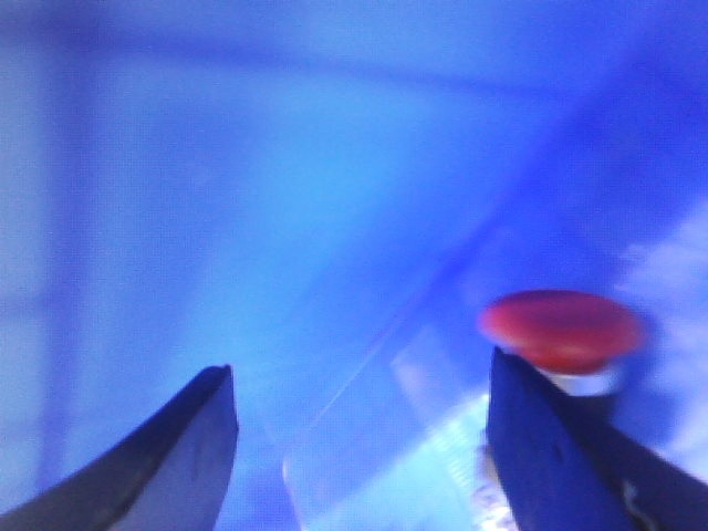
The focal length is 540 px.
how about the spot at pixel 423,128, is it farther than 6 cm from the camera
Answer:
yes
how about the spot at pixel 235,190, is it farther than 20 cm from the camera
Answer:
no
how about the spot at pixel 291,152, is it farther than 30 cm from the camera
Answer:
no
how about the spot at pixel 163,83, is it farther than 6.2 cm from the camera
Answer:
yes
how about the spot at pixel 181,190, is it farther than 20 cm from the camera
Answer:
no
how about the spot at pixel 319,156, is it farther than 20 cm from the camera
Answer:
no
